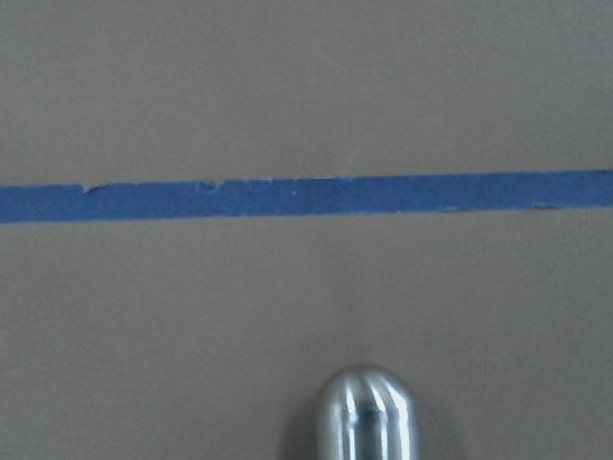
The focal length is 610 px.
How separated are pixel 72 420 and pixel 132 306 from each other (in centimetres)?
3.3

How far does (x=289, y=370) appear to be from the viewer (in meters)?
0.156

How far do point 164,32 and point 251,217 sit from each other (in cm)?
5.5

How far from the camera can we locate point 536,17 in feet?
0.546

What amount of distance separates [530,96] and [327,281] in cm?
7.3

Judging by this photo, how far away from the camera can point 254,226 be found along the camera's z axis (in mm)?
160

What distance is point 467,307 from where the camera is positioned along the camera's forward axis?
15.8 centimetres

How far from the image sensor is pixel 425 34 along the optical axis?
166 mm

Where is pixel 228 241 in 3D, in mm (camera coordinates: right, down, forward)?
(-21, 3, 159)

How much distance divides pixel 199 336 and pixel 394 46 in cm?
9.2

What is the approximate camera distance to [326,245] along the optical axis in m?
0.159

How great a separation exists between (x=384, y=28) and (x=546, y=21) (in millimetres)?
43

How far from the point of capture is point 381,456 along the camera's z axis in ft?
0.470

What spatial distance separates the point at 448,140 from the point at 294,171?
4.2 cm

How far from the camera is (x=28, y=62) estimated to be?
16.4cm

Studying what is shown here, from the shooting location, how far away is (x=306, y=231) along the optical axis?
16.0 centimetres

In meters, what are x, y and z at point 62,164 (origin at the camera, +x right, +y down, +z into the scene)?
(-0.064, -0.017, 0.161)

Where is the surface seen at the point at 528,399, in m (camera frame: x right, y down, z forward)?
(0.057, 0.044, 0.155)
